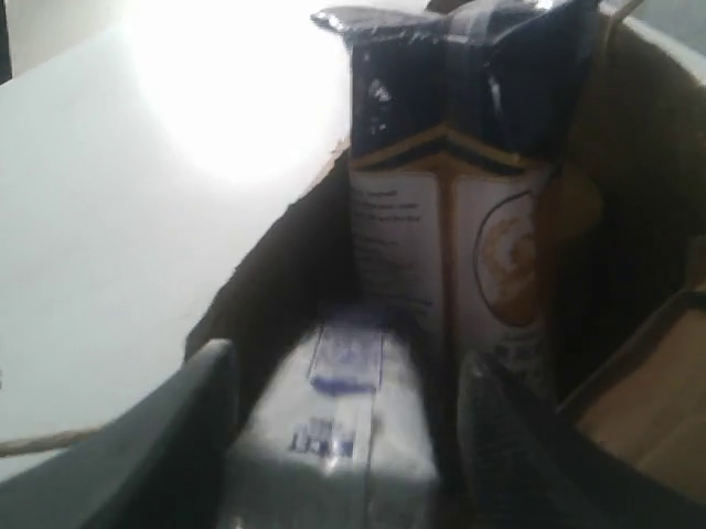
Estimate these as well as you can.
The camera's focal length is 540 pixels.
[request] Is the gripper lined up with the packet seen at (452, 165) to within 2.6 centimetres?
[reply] Nope.
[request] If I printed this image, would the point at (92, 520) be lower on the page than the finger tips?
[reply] Yep.
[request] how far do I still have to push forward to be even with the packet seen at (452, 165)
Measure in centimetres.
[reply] 5.9 centimetres or so.
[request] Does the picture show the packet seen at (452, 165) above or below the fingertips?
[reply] In the picture, the packet seen at (452, 165) is above the fingertips.
